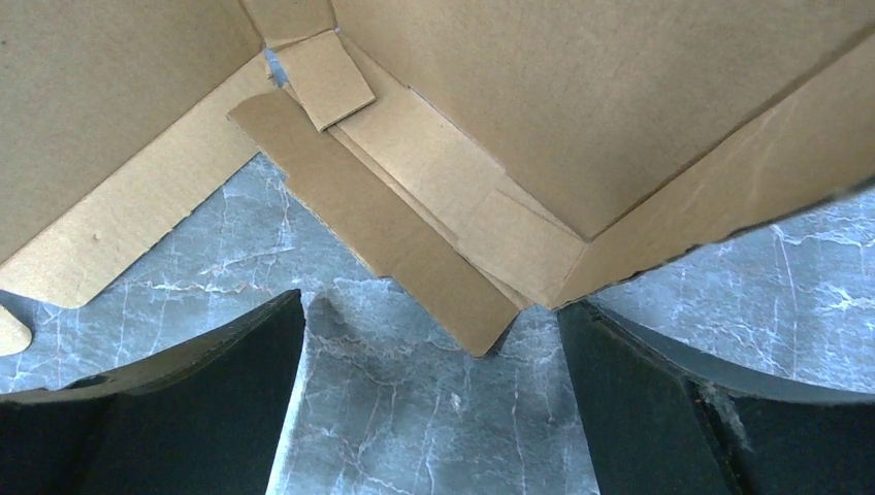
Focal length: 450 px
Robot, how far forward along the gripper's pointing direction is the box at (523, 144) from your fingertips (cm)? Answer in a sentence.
Ignoring sideways offset, the box at (523, 144) is ahead of the fingertips along the approach axis by 3.2 centimeters.
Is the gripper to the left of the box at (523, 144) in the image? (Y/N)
Y
